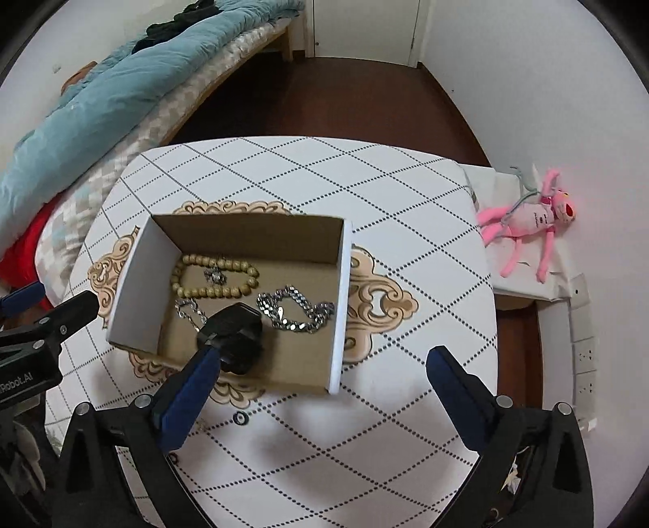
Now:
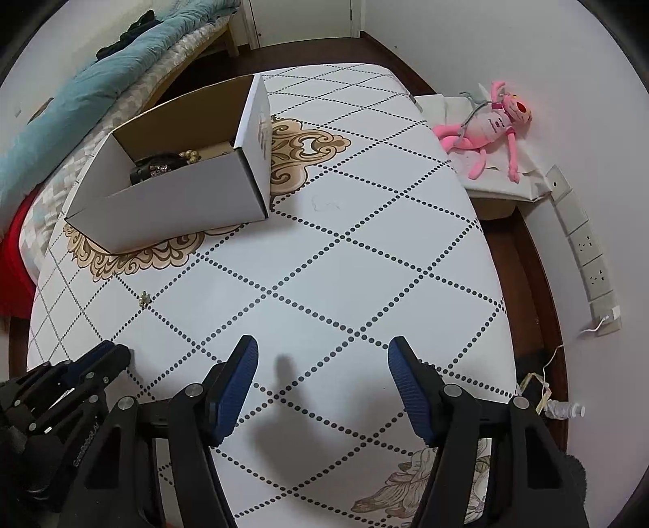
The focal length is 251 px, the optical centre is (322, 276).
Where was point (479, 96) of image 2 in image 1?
[530, 179]
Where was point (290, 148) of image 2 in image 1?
[359, 300]
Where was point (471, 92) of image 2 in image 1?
[523, 170]
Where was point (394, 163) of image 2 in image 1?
[450, 340]
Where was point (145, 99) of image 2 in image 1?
[189, 107]
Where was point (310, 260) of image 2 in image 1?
[360, 434]
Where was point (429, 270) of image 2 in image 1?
[443, 447]
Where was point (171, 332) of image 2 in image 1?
[232, 460]
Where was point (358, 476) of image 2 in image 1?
out of view
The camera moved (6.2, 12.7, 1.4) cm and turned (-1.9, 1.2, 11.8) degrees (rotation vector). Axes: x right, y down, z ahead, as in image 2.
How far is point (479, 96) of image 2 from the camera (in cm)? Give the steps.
Same point in image 1: (530, 179)
Lens distortion: too large to triangulate
Depth by eye ≈ 51.6 cm
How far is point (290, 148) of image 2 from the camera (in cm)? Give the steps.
Same point in image 1: (359, 300)
Lens distortion: too large to triangulate
Depth by eye ≈ 21.1 cm
